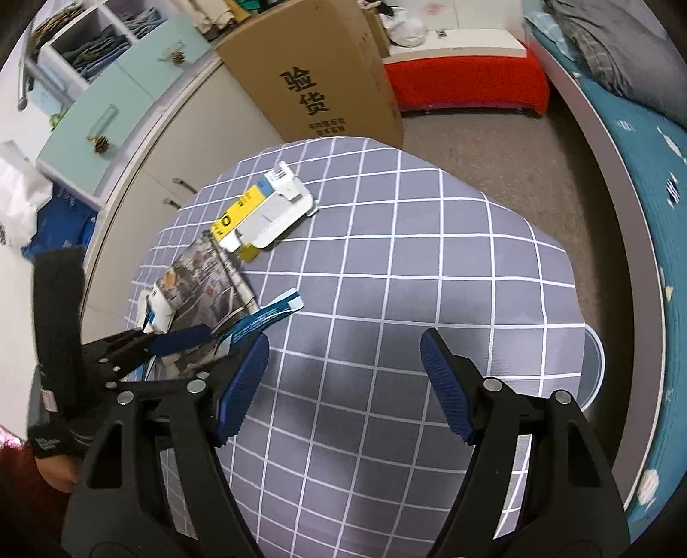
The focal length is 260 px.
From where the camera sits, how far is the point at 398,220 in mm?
209

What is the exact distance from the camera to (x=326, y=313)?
202mm

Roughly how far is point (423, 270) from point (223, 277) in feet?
0.557

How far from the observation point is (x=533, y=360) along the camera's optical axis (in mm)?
130

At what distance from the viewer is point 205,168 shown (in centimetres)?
72.5

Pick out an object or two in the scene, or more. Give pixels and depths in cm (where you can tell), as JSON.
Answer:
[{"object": "pale round bin", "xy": [594, 365]}, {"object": "tall brown cardboard box", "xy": [317, 73], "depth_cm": 71.3}, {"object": "low red bench", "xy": [468, 86], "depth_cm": 90.9}]

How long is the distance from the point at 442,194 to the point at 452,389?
165mm

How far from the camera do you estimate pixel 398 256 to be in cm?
19.7

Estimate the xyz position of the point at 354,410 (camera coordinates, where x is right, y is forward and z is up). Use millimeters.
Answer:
(6, 165, -102)

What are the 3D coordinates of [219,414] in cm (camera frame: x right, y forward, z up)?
(-3.7, 6.2, -4.4)

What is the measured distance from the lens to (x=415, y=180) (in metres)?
0.217

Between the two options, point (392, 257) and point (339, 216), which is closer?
point (392, 257)

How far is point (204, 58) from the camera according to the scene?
68.0 centimetres

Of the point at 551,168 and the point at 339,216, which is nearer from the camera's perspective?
the point at 339,216

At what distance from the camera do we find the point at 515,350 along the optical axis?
0.139 meters

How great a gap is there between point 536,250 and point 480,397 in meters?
0.142

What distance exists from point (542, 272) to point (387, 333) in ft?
0.397
